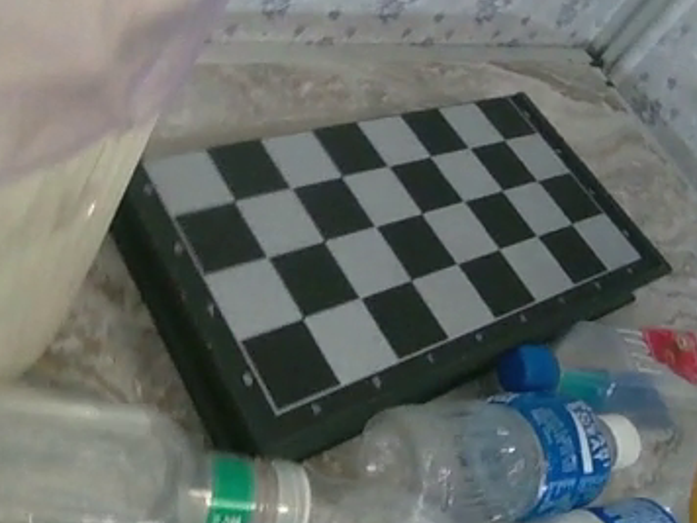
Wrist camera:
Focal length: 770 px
delta depth the spot at pixel (480, 59) vs the spot at pixel (684, 394)? Round it.
10 inches

Hey, which is nearer the camera, the spot at pixel (374, 157) or the spot at pixel (247, 476)?
The spot at pixel (247, 476)

Tell me if the spot at pixel (249, 506) is farther away than the spot at pixel (641, 161).
Nope

